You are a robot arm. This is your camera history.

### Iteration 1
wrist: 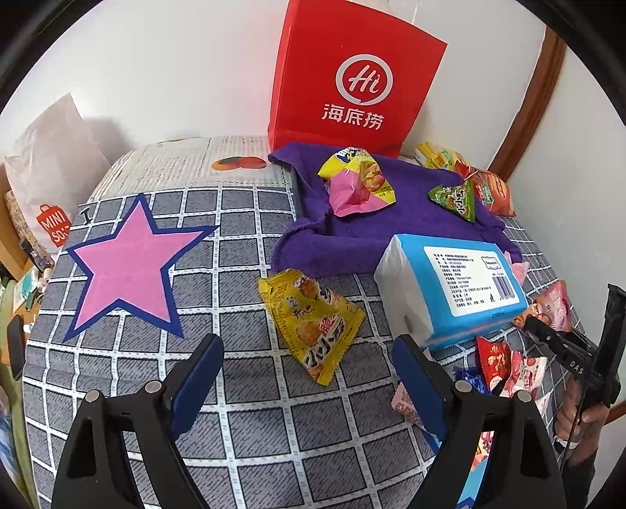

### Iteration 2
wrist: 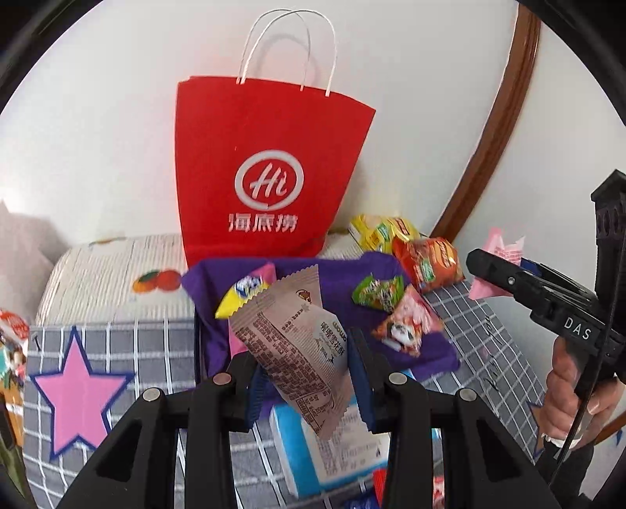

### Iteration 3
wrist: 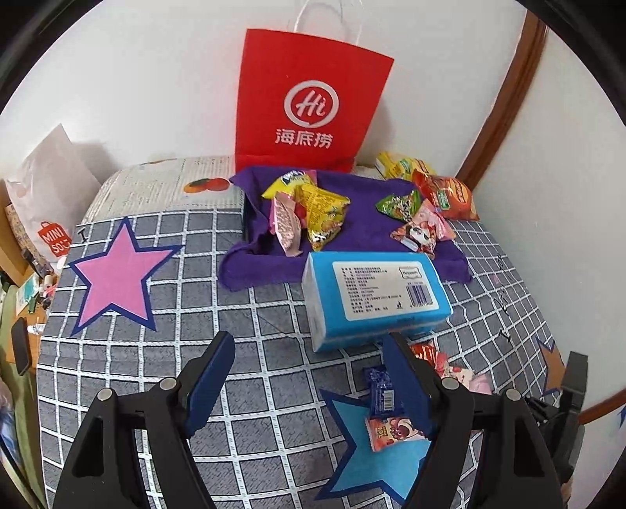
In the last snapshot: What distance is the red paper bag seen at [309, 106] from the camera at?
30.7 cm

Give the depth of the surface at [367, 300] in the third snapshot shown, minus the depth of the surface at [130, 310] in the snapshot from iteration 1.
6.2 cm

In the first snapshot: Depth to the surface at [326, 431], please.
13.7 cm

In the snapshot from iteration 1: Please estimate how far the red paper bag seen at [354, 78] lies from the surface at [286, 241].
26.0 cm

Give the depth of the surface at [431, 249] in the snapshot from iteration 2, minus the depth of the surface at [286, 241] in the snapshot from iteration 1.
23.8 cm

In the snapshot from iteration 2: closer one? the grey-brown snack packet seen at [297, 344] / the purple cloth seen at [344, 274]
the grey-brown snack packet

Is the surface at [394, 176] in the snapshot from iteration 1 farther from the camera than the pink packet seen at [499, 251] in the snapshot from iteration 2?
yes

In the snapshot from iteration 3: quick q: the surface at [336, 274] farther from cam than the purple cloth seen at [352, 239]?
no

